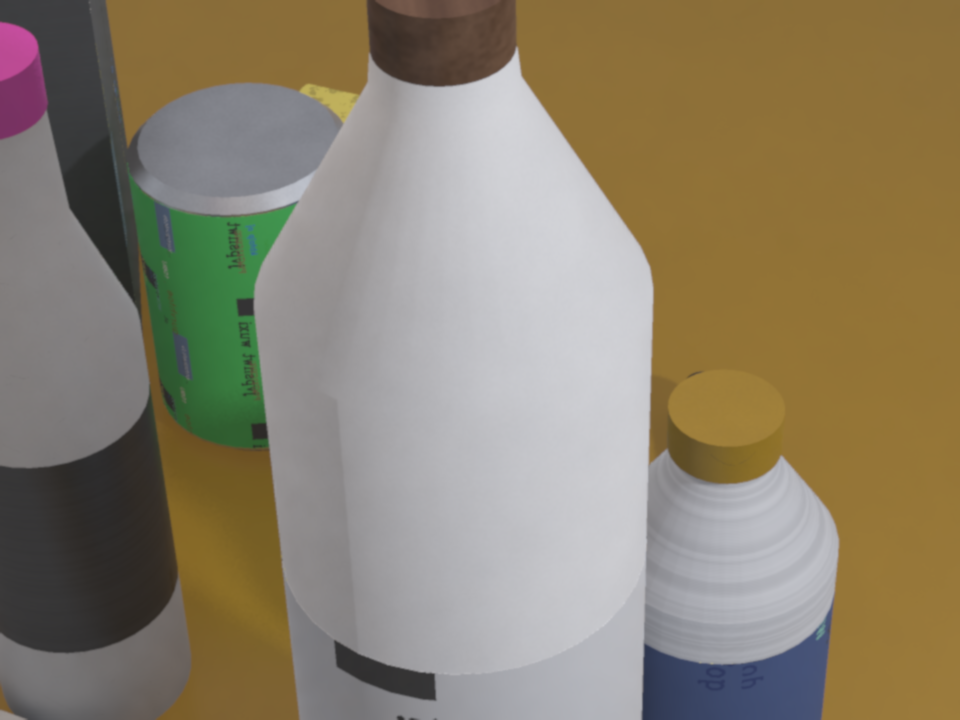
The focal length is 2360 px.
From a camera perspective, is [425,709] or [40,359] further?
[40,359]

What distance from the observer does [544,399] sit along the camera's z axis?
0.489 m

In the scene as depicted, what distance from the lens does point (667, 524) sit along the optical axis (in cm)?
61.4

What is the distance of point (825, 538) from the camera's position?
24.66 inches

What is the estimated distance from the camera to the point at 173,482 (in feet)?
2.674

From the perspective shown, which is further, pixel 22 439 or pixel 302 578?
pixel 22 439

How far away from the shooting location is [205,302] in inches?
30.73

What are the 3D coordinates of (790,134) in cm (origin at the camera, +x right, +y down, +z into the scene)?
(12.7, -9.2, 96.5)

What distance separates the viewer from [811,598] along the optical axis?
2.030ft

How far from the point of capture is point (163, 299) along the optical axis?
0.793 metres

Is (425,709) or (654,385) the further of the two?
(654,385)

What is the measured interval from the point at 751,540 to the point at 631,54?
0.442 m

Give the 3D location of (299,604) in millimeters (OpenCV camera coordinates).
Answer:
(-42, 58, 554)

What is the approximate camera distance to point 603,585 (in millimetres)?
538

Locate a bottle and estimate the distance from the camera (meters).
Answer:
[734,563], 0.609 meters

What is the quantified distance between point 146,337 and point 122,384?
0.738 feet

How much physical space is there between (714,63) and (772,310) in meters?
0.168

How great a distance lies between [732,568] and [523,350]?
14.7 cm
